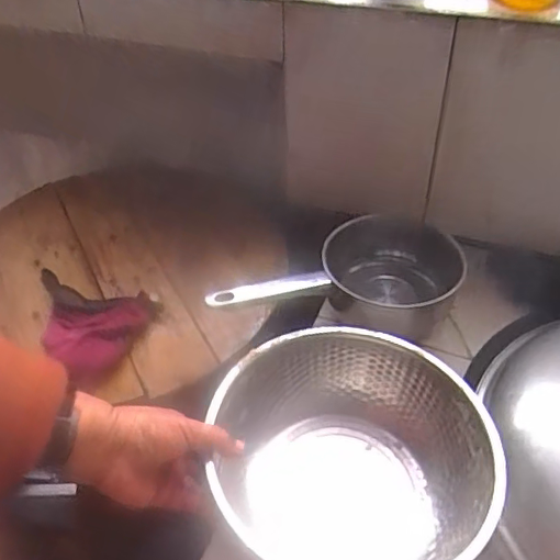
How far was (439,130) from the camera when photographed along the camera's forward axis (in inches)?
33.60

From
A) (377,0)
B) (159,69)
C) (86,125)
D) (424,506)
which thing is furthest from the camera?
(86,125)

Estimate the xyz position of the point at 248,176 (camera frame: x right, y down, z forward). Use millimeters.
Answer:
(-48, -159, 932)

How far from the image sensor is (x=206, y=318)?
28.86 inches

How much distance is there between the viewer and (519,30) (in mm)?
652

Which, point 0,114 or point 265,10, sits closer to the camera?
point 265,10

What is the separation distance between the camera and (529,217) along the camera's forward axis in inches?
34.69

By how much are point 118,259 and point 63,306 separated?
0.112m

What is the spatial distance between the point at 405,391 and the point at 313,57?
458 millimetres

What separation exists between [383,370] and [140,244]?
1.242ft

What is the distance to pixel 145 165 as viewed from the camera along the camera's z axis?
38.95 inches

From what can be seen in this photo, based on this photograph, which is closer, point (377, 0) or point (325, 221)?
point (377, 0)

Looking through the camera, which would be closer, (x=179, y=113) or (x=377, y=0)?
(x=377, y=0)

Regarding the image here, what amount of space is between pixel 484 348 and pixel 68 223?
567 millimetres

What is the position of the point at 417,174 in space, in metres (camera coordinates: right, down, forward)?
(0.206, -0.160, 0.931)

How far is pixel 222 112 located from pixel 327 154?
19.9 cm

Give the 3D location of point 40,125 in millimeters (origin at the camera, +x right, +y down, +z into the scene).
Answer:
(-394, -253, 983)

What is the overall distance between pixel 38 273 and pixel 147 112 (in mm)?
292

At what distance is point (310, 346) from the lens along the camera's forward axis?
0.634 metres

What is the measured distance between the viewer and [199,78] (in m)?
0.828

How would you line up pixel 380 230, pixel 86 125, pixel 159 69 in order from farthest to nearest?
pixel 86 125
pixel 159 69
pixel 380 230

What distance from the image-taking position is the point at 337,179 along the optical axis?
993mm

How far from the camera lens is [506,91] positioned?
2.447 feet
